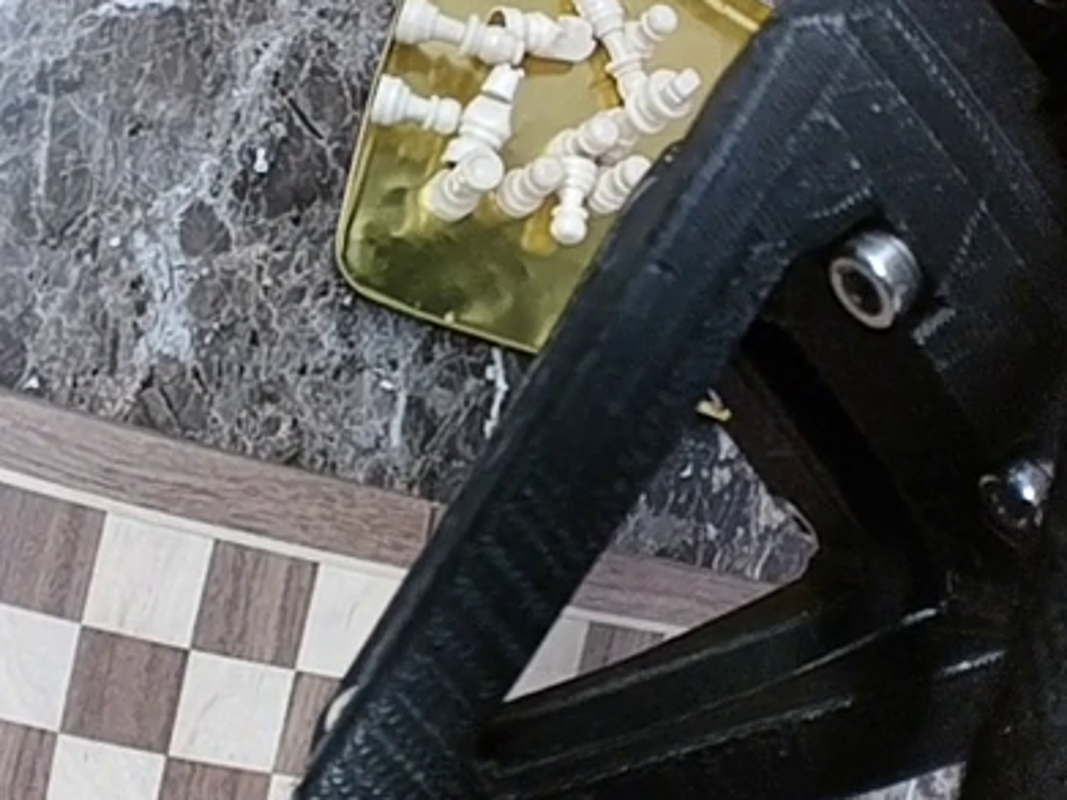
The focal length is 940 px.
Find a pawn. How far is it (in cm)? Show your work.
Position in the image: (399, 105)
Opposite edges: (375, 99), (459, 112)
Span in pixels = √((459 - 375)² + (112 - 99)²) = 85 px
True span ≈ 2.6 cm
Depth = focal length × true span / span in pixels = 940 × 2.6 / 85 = 28.8 cm
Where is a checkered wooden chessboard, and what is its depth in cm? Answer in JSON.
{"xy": [145, 664], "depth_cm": 22.9}
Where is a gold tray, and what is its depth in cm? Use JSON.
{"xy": [484, 277], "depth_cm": 30.1}
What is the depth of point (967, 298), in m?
0.06
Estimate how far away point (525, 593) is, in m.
0.07
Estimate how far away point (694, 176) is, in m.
0.07
